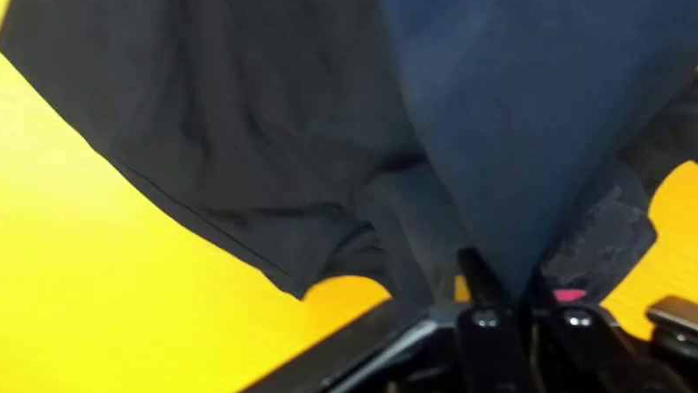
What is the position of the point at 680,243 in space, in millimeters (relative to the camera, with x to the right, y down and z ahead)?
(187, 26, 351)

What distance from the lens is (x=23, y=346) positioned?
421mm

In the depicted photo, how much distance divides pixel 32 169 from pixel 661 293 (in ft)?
1.191

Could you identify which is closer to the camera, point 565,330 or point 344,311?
point 565,330

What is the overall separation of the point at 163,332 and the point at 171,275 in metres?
0.044

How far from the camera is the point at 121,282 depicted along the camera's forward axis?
0.394m

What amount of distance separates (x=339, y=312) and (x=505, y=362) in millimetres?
290

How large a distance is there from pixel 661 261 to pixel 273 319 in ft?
0.760

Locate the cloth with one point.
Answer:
[529,88]

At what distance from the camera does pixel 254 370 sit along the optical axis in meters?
0.412

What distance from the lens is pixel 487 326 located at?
0.386ft

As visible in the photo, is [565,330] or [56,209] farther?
[56,209]

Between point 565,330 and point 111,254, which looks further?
point 111,254

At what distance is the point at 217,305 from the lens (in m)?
0.395

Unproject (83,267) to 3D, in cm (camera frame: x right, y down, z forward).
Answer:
(-15.6, 4.2, 39.1)

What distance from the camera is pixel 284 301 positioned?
15.33 inches

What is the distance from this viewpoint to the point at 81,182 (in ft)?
1.204

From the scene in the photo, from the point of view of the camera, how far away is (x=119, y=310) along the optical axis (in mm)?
402
